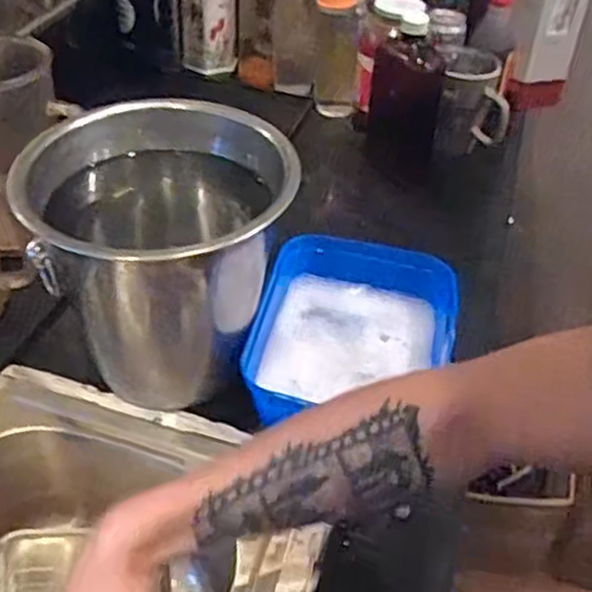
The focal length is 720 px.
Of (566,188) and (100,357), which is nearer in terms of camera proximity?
(100,357)

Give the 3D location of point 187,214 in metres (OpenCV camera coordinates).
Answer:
(-0.097, -0.073, 0.641)

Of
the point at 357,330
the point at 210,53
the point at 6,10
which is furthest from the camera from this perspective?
the point at 6,10

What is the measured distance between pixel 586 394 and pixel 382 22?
67.4 cm

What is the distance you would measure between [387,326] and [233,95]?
2.047 feet

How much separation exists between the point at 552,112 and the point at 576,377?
2.751 feet

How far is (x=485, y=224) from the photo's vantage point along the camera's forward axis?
117.0 cm

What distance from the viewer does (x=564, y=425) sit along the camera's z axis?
412 mm

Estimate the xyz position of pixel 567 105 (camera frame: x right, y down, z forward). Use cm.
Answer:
(43.0, -30.3, 114.4)

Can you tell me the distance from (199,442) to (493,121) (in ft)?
1.96

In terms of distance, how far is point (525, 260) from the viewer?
4.180 ft

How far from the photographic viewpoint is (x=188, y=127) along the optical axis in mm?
628

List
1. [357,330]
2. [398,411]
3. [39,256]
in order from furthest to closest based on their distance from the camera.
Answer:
[357,330]
[39,256]
[398,411]

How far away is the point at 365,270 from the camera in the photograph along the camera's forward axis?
721mm

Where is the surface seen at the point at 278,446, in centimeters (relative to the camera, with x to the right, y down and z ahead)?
(-1.1, 9.2, 45.6)

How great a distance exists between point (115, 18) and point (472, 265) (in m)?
0.71

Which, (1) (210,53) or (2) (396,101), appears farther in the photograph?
(1) (210,53)

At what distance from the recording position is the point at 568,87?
112.3 centimetres

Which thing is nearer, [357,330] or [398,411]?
[398,411]

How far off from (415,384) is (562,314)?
3.319ft

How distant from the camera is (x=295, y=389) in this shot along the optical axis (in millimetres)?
634

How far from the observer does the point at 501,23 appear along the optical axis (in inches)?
39.45

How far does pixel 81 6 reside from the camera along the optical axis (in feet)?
3.52
